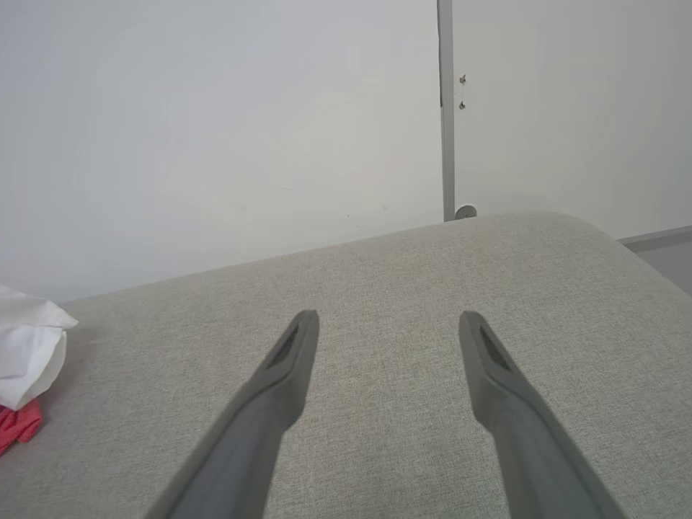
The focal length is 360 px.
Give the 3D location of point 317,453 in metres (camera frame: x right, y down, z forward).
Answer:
(-0.017, 0.121, 0.226)

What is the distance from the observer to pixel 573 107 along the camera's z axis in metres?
0.601

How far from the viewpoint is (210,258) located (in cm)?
62.1

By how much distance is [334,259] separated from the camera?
15.96 inches

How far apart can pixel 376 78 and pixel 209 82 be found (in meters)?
0.220

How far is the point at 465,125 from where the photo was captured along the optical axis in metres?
0.606

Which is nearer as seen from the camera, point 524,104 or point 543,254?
point 543,254

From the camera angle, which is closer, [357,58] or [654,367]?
[654,367]

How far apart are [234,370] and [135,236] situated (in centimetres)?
40.1

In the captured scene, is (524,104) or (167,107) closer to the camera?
(167,107)

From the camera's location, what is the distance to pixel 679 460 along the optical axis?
0.177m

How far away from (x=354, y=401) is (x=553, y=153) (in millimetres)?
637

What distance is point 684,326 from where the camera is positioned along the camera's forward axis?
249 millimetres

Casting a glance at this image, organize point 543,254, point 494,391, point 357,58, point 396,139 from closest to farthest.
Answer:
point 494,391 < point 543,254 < point 357,58 < point 396,139

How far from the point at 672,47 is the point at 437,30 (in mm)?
456

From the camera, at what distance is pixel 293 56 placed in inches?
18.57

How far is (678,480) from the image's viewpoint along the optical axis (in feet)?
0.558

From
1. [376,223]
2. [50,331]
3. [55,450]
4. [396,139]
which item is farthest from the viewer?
[376,223]

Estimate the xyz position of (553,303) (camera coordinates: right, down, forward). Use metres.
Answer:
(0.177, 0.038, 0.290)

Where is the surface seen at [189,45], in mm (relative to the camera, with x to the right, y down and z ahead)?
(-191, -263, 457)

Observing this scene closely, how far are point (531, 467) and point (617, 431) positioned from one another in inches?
7.66

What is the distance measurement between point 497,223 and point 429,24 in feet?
0.925

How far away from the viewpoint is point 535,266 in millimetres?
337
